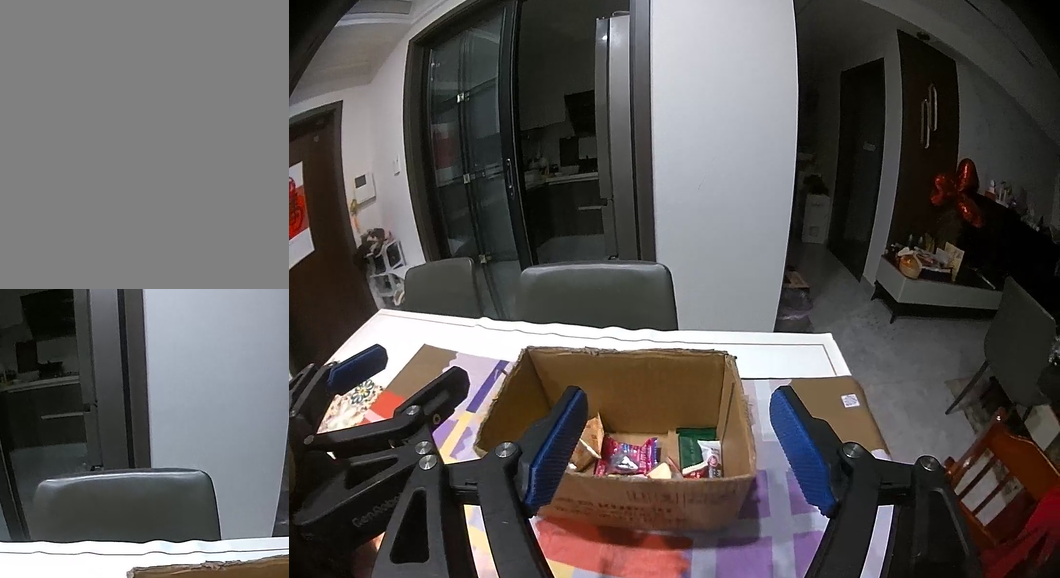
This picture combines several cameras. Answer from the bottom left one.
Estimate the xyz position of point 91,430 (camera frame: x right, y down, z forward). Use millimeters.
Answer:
(-269, -22, 1604)

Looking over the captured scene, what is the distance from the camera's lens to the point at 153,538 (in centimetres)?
60.2

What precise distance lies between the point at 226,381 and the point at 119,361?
0.451 m

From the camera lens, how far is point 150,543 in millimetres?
568

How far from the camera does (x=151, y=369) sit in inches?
48.98

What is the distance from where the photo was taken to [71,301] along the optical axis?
3.150m

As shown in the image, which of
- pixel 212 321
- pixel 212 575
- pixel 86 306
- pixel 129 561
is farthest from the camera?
pixel 86 306

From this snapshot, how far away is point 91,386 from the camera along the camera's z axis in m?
1.536

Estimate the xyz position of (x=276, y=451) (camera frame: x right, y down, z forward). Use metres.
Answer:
(0.579, 0.056, 1.317)

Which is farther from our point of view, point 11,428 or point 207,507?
point 11,428

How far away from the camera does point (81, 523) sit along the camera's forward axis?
606mm

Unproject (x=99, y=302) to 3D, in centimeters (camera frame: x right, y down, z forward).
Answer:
(-19.7, -60.6, 134.9)

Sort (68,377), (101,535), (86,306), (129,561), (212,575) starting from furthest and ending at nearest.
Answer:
(68,377) > (86,306) > (101,535) > (129,561) > (212,575)

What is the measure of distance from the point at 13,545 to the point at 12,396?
3.024 metres

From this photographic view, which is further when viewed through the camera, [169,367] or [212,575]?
[169,367]

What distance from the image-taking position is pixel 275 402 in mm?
1259

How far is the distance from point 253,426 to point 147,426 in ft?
1.450

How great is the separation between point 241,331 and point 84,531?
982mm

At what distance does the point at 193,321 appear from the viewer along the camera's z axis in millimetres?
1185

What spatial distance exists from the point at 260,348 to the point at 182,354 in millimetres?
317

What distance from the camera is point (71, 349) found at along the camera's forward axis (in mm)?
3424

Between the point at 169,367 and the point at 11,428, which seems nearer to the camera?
the point at 169,367

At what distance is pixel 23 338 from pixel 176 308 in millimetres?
2775
